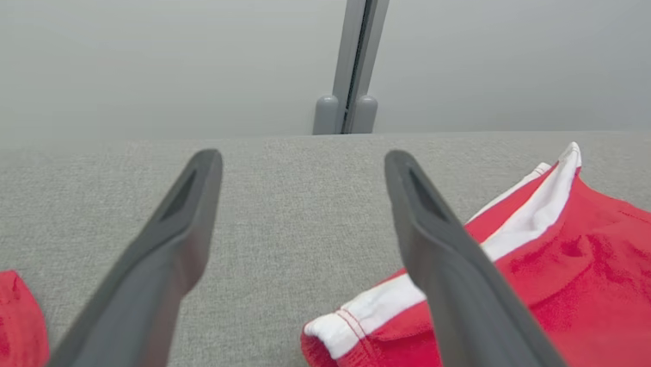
**How far is the spot at (629,302) from where the picture was taken? In centimetres, please.**
26.8

**Depth of the spot at (227,225) from the viewer? In centimetres, please.**
32.5

**Which is at less depth: the spot at (408,195) or the spot at (43,168)?**
spot at (408,195)

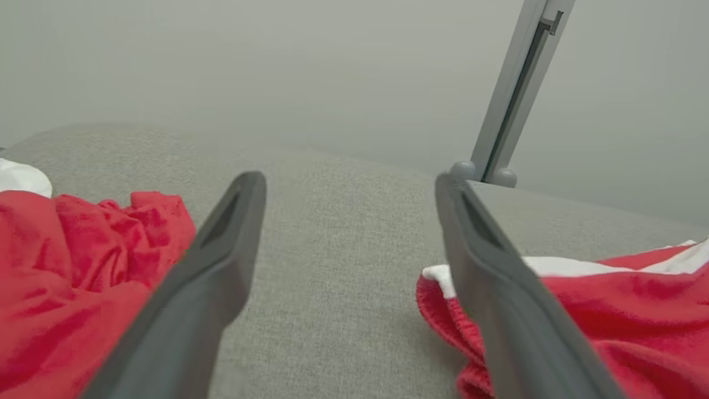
**How far is the spot at (680,258) from where the picture was taken? In centimetres, please.**
31.1

**Depth of the spot at (564,348) from the viewer? In centimetres, please.**
6.6

**Which is at less depth: the spot at (358,377) or the spot at (50,132)?**
spot at (358,377)

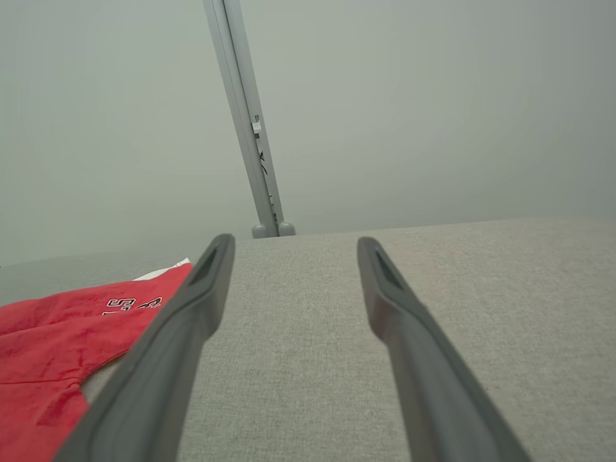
**How far is the spot at (518,29) from where the picture was taken? In centimetres, please.**
53.7

**Depth of the spot at (213,201) from the viewer? In centimetres, please.**
79.3

**Which is at less depth: the spot at (324,372) or the spot at (43,50)?**
spot at (324,372)

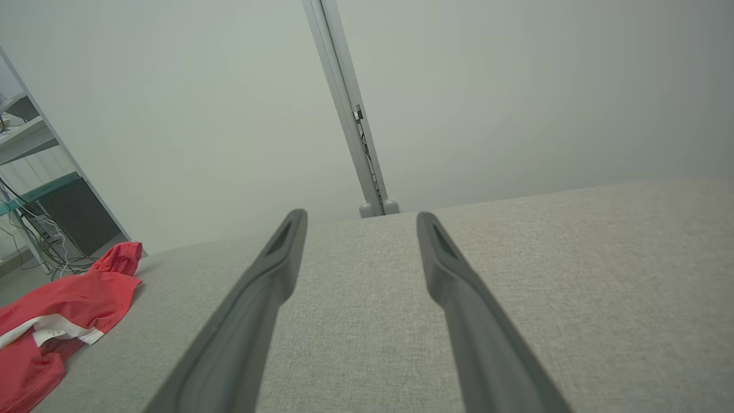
**How far is the spot at (164,277) from where the picture was taken? In centimetres, please.**
48.0

**Depth of the spot at (609,58) from the viewer? In centimetres, please.**
51.9

**Which is at less depth: the spot at (628,359) or the spot at (328,205)?**
spot at (628,359)

